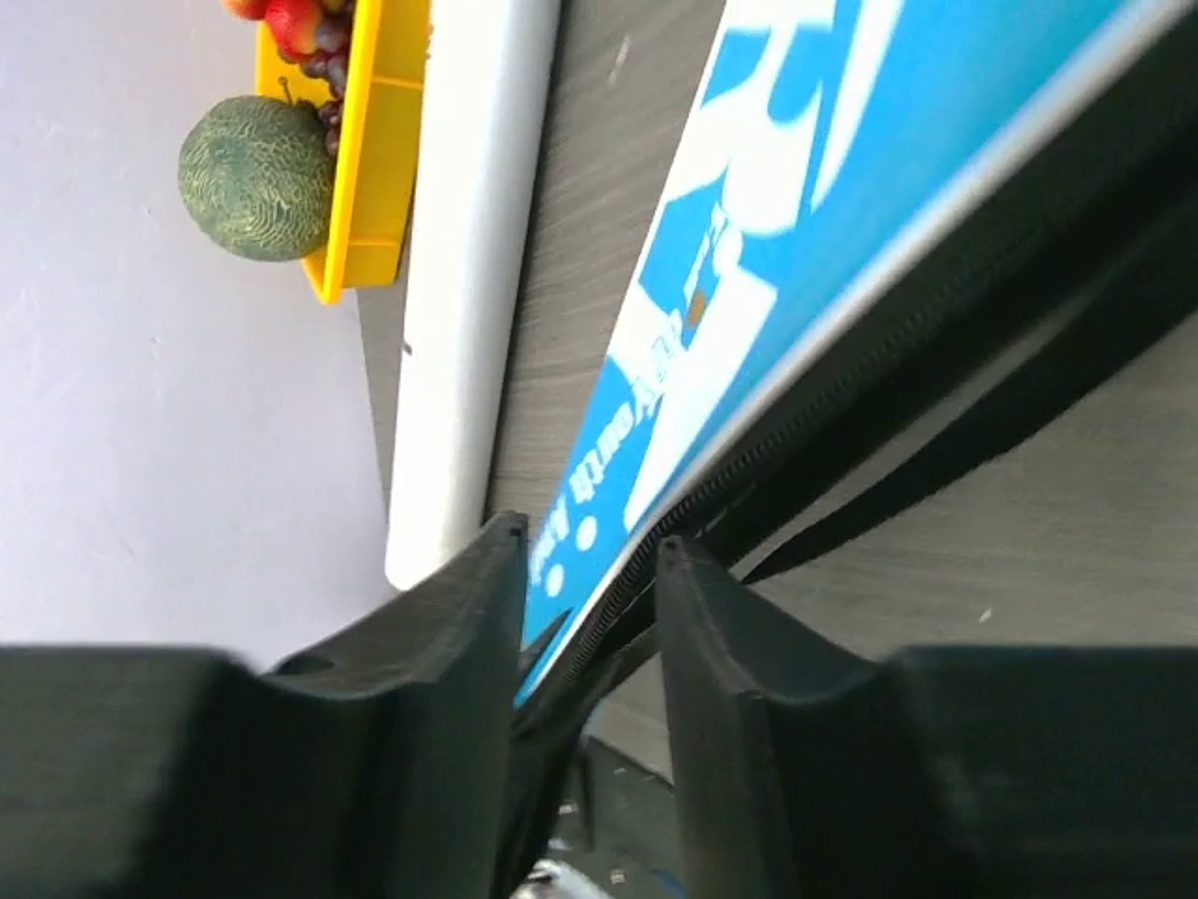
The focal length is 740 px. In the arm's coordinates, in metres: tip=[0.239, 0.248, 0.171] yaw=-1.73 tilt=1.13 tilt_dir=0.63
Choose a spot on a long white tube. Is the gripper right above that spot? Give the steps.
Long white tube: pixel (493, 47)
Spot straight below the gripper: (989, 459)
Gap right in the image ≈ -0.229 m
Gap up in the image ≈ 0.174 m
Image right, in the arm's axes = (cos(yaw), sin(yaw)) = (cos(-1.73), sin(-1.73)) = (-0.159, -0.987)
Image up, in the arm's axes = (-sin(yaw), cos(yaw)) = (0.987, -0.159)
Move = gap right · image right + gap up · image up = -0.229 · (-0.159, -0.987) + 0.174 · (0.987, -0.159) = (0.208, 0.198) m
Goal = tip + move = (0.239, 0.248) + (0.208, 0.198) = (0.447, 0.446) m
Distance to move = √(0.208² + 0.198²) = 0.287 m
Lined up (within 0.02 m)? 0.287 ≥ 0.02, so no
